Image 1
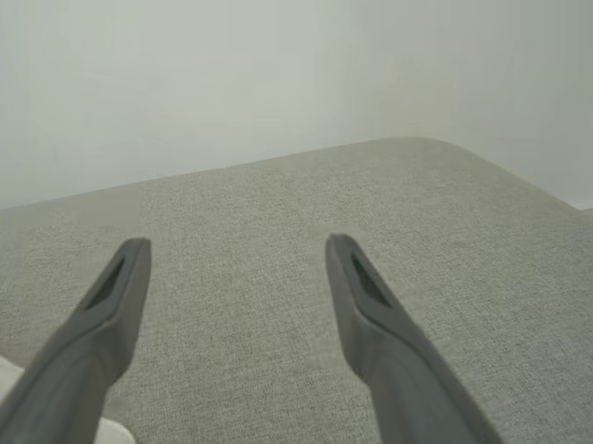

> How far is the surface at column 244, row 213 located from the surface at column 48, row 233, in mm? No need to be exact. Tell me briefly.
They're about 166 millimetres apart.
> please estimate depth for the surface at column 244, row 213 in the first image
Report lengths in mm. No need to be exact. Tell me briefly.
Its depth is about 356 millimetres.
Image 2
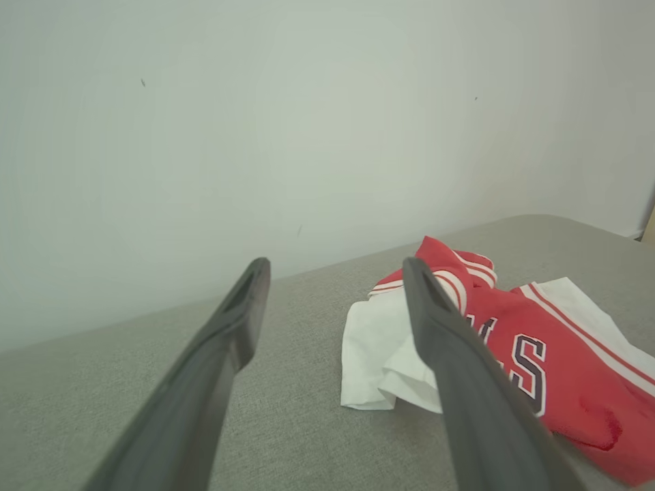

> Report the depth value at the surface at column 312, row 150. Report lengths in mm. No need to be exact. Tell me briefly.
Estimated at 549 millimetres.
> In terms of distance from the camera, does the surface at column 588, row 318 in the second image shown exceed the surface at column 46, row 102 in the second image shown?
no
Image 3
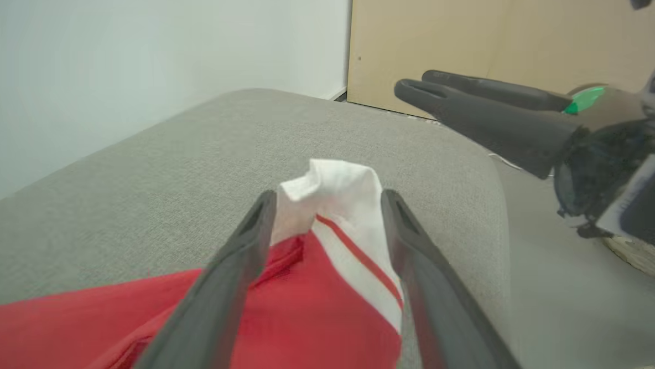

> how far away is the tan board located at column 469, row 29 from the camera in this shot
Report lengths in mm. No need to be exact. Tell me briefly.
It's roughly 933 millimetres from the lens.
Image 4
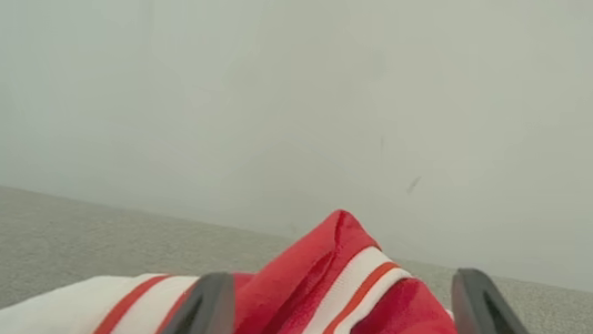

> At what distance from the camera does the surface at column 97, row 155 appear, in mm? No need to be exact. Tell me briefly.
625 millimetres, roughly.
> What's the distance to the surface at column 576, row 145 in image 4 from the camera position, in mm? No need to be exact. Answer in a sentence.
The surface at column 576, row 145 in image 4 sits about 420 millimetres away.
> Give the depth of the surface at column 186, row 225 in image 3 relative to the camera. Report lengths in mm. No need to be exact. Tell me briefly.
Roughly 220 millimetres.
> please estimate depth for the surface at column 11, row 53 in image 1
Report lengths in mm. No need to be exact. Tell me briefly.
It's 495 millimetres away.
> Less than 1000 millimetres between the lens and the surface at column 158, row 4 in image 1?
yes
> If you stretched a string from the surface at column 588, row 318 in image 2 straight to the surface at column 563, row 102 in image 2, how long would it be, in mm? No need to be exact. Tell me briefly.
Looks like 695 millimetres.
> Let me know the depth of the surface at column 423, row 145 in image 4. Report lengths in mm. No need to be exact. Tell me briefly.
Its depth is about 473 millimetres.
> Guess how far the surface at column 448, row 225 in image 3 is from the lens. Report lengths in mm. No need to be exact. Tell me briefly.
244 millimetres or so.
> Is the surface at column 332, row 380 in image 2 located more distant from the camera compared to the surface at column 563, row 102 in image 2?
no
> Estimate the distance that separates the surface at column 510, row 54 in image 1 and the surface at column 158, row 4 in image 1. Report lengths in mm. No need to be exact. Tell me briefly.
It comes to 490 millimetres.
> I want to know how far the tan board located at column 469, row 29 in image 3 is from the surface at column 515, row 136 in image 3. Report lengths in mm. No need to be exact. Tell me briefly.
1062 millimetres
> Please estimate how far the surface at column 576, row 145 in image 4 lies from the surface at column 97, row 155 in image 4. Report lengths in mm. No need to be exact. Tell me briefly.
About 483 millimetres, straight-line.
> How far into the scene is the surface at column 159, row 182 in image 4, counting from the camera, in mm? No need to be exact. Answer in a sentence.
The surface at column 159, row 182 in image 4 sits about 601 millimetres away.
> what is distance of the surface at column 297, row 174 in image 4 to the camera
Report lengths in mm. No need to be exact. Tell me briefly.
531 millimetres from the camera.
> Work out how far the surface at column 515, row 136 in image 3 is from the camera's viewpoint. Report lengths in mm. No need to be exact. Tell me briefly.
Maybe 109 millimetres.
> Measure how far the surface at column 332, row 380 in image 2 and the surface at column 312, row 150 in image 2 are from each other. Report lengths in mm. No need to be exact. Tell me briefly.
393 millimetres
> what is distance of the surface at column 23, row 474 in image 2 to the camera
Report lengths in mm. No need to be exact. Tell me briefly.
Maybe 195 millimetres.
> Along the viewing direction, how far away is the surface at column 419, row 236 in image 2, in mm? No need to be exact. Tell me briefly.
707 millimetres from the camera.
